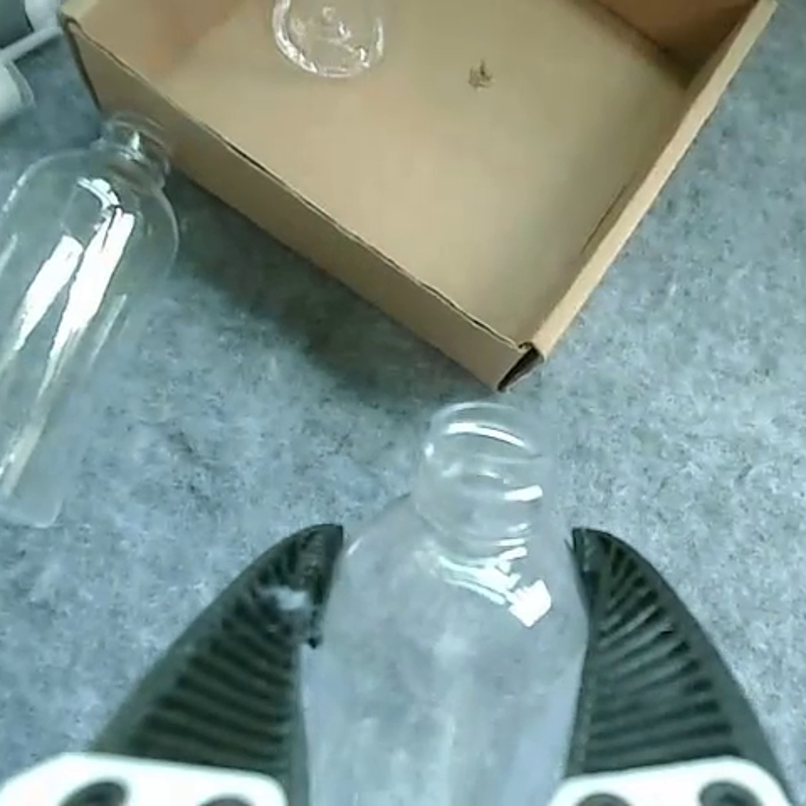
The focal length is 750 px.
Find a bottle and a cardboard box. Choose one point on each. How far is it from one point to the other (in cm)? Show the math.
Bottle: at (447, 662), depth ≈ 10.8 cm
Cardboard box: at (472, 209), depth ≈ 24.9 cm
Difference in the image plane ≈ 10.1 cm
Depth difference = 24.9 − 10.8 = 14.1 cm
Total distance = √(difference in the image plane² + depth difference²) = √(10.1² + 14.1²) = 17.3 cm
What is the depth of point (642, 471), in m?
0.24
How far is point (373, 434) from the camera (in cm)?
22.4
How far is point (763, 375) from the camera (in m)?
0.26
